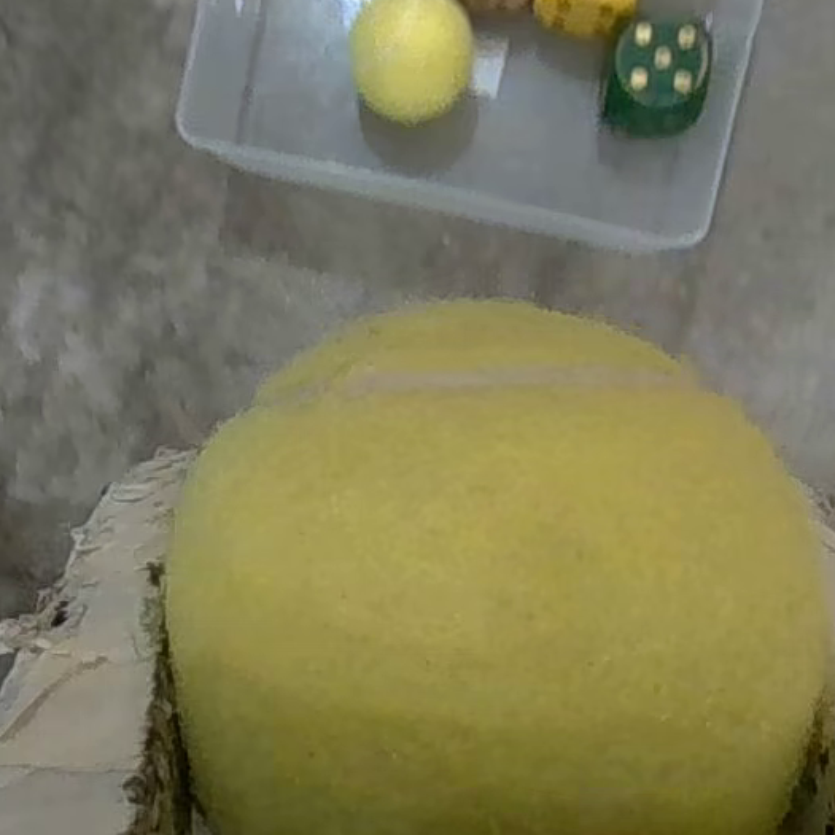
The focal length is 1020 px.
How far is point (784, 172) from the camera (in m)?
0.556
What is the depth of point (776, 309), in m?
0.563
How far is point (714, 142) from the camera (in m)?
0.497
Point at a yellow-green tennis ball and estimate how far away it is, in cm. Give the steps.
Location: (414, 34)
Edge pixels: (350, 52), (471, 52)
Apparent size = 471 − 350 = 121 px
Actual size ≈ 6.1 cm
Distance from the camera = focal length × actual size ÷ apparent size = 1020 × 6.1 ÷ 121 = 51.4 cm
